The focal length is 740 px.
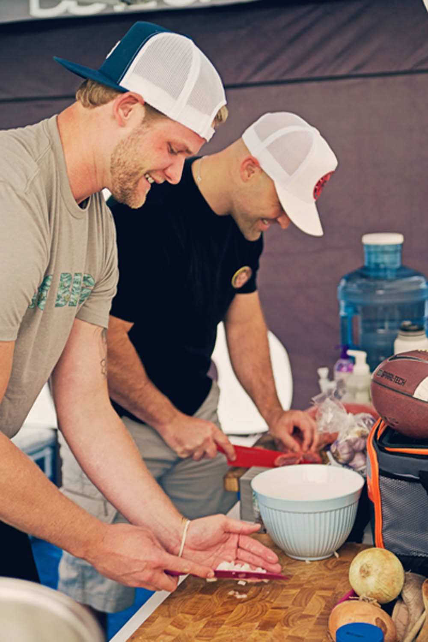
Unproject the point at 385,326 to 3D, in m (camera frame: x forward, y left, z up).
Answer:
(3.29, -0.76, -0.03)

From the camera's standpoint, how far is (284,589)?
1262 millimetres

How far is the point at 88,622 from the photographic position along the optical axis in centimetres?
67

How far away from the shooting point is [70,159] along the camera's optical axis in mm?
1326

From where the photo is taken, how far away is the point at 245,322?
93.4 inches

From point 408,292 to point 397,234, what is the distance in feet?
1.80

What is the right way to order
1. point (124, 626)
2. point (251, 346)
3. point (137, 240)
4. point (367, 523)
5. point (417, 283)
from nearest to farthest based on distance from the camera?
point (124, 626)
point (367, 523)
point (137, 240)
point (251, 346)
point (417, 283)

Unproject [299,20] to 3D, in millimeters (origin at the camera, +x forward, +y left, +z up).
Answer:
(3031, -349, 1228)

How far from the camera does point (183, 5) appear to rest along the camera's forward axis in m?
3.00

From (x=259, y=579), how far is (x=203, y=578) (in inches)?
4.3

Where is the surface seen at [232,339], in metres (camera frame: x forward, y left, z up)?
(2.40, -0.06, -0.06)

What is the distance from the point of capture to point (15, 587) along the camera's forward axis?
71cm

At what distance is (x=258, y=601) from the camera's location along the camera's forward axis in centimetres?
123

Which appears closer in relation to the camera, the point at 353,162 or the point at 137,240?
the point at 137,240

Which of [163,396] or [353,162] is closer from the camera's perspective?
[163,396]

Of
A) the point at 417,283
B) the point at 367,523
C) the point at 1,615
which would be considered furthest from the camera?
the point at 417,283

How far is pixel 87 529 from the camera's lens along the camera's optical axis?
1.27m

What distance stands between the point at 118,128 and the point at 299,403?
2.29 metres

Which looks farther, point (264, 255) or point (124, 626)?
point (264, 255)

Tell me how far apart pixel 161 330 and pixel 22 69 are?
1863 millimetres

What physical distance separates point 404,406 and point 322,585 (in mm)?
337

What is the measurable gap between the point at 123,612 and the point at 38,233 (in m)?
2.10

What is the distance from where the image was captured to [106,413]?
1.54m
